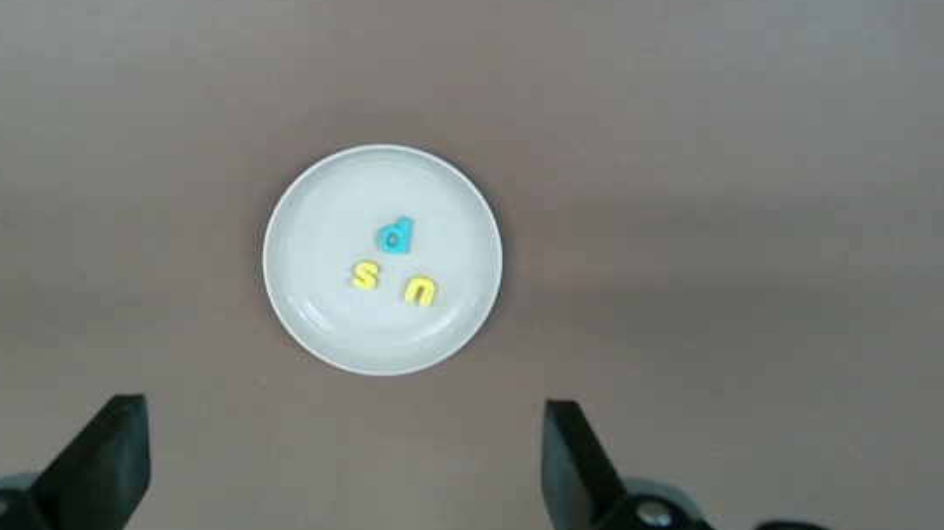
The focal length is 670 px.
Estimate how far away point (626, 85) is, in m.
0.554
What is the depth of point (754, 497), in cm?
61.0
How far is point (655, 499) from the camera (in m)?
0.108
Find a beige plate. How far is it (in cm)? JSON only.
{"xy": [305, 307], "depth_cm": 57.8}
